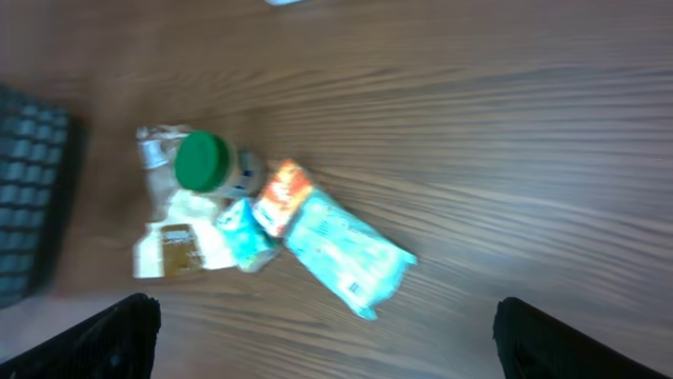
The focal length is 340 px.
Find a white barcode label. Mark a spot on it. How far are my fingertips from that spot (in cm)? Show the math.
Where the fingertips would meet: at (332, 313), depth ≈ 9.5 cm
White barcode label: at (155, 158), depth ≈ 46.7 cm
Ahead = object depth - fingertip depth = 46.7 - 9.5 = 37.2 cm
Right of the fingertips ≈ -24.5 cm
Down from the fingertips ≈ -7.6 cm
Straight-line distance = √(ahead² + right² + down²) = √(37.2² + (-24.5)² + (-7.6)²) = 45.2 cm
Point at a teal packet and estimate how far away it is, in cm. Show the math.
Position in the image: (351, 258)
Edge pixels: (295, 221), (393, 291)
Size in pixels = √((393 - 295)² + (291 - 221)²) = 120 px
Physical size ≈ 11.8 cm
Distance = focal length · physical size / size in pixels = 340 · 11.8 / 120 = 33.4 cm
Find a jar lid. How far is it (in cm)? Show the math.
Position in the image: (202, 164)
Edge pixels: (196, 191), (210, 134)
Size in pixels = √((210 - 196)² + (191 - 134)²) = 59 px
Physical size ≈ 6.2 cm
Distance = focal length · physical size / size in pixels = 340 · 6.2 / 59 = 35.7 cm
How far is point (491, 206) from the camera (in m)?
0.306
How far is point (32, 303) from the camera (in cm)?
61.9
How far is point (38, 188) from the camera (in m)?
0.555
